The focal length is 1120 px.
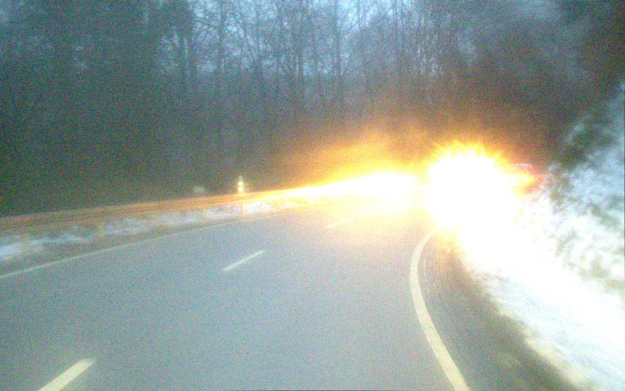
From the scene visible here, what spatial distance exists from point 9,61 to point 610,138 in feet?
52.8

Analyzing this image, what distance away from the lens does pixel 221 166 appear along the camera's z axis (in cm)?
4460

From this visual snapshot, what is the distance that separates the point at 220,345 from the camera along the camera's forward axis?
9682 mm

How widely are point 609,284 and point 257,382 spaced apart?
636 cm

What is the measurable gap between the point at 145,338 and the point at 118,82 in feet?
100

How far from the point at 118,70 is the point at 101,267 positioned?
19.0m

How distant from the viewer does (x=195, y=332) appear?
10411 mm

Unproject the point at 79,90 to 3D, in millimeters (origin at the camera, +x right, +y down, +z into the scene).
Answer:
(-6598, -2875, 31925)

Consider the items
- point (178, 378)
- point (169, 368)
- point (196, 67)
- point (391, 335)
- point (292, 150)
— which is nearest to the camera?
point (178, 378)

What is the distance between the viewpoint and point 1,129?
29.2m

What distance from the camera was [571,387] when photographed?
7.66 m

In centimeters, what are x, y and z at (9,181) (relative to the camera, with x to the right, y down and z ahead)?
(-744, -24, 2756)

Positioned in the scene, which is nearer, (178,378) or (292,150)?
(178,378)

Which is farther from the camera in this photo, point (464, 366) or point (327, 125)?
point (327, 125)

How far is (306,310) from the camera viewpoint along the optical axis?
41.4 ft

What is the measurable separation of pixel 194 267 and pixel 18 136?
41.5ft

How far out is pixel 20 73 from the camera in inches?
1177

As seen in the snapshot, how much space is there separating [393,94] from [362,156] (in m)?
9.79

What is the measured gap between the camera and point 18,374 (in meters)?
8.18

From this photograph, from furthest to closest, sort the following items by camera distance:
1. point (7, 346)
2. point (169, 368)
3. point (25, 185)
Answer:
point (25, 185) > point (7, 346) > point (169, 368)

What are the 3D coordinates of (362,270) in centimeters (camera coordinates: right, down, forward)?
(82, 122, 1743)

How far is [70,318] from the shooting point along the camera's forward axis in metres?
11.6
